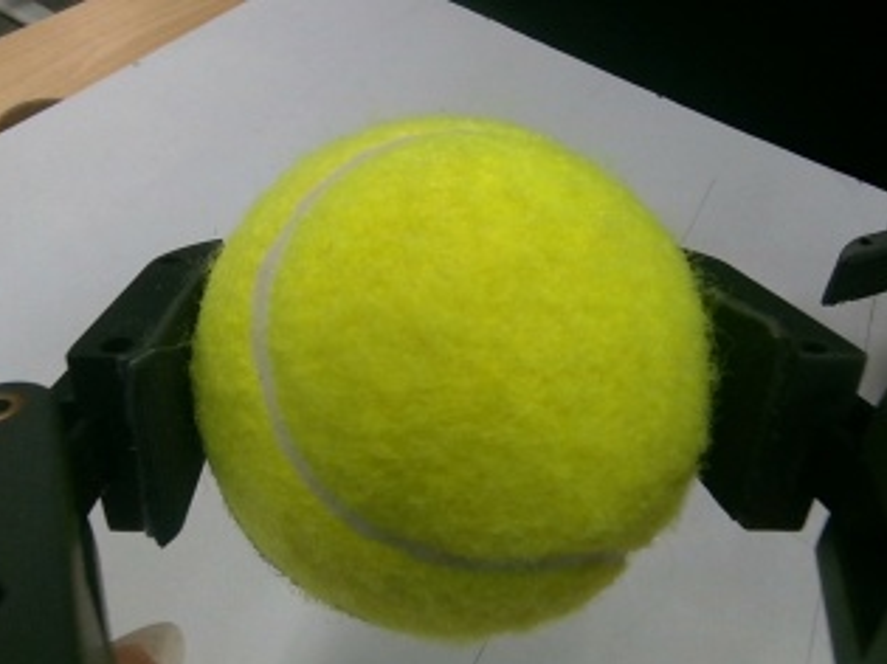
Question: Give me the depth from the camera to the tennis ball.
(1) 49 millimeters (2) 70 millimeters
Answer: 1

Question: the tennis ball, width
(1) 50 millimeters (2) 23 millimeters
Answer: 1

